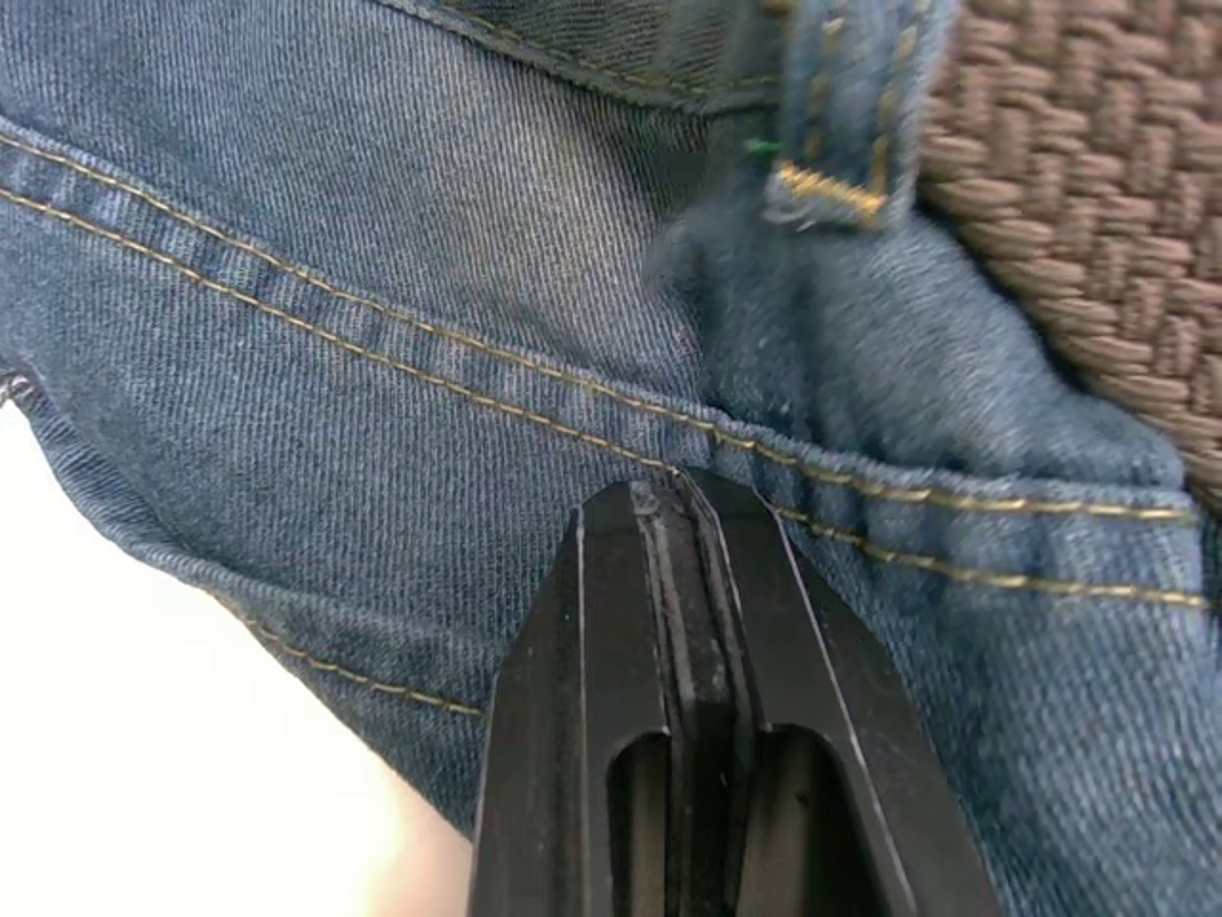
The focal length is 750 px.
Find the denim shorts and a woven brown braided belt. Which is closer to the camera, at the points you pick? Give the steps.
Denim shorts: at (371, 277), depth ≈ 10.5 cm
Woven brown braided belt: at (1072, 151), depth ≈ 6.9 cm
Compare the depths: 6.9 < 10.5
Answer: woven brown braided belt
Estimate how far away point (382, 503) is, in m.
0.099
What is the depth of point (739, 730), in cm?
5.9
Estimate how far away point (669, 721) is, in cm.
5.8
